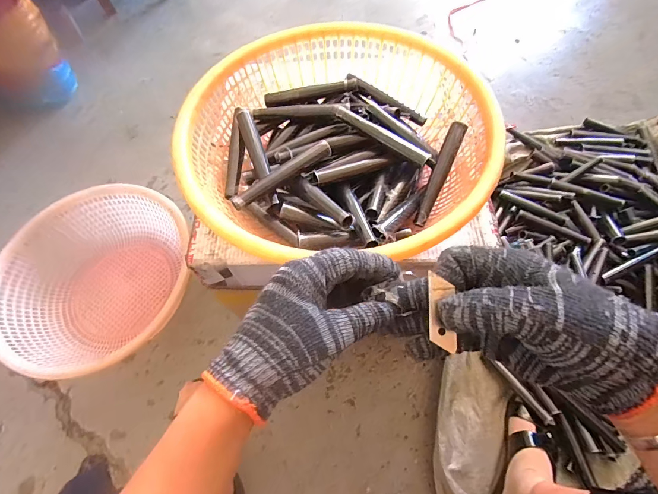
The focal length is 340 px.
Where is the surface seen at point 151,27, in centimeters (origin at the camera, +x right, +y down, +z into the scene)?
(-64.6, -80.2, 123.5)

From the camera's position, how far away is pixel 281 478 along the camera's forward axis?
0.618 m

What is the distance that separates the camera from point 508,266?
0.683ft

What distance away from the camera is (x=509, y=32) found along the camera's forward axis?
1.117 metres

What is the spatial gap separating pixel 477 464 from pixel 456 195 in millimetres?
479

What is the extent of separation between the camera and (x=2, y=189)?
954mm

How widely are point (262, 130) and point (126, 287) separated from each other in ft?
1.757

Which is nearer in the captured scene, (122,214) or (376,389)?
(376,389)

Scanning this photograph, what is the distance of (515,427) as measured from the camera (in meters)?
0.589

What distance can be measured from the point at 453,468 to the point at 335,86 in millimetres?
673

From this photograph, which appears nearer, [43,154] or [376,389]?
[376,389]

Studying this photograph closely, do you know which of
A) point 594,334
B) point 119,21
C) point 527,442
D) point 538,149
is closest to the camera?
point 594,334

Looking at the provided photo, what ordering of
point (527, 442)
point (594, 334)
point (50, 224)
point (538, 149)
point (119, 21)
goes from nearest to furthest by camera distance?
point (594, 334)
point (527, 442)
point (50, 224)
point (538, 149)
point (119, 21)

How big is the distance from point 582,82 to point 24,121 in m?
1.699

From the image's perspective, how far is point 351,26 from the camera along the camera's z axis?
1.689 feet

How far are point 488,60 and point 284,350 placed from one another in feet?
3.916

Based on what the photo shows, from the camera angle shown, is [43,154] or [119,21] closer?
[43,154]

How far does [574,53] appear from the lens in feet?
3.525

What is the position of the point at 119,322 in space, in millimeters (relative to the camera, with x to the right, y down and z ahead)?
(-470, 169, 761)

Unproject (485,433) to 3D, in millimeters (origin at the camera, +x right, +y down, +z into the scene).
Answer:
(288, 344, 624)

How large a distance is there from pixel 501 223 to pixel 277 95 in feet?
1.943

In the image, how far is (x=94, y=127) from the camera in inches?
41.07

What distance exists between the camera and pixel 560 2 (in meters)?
1.175
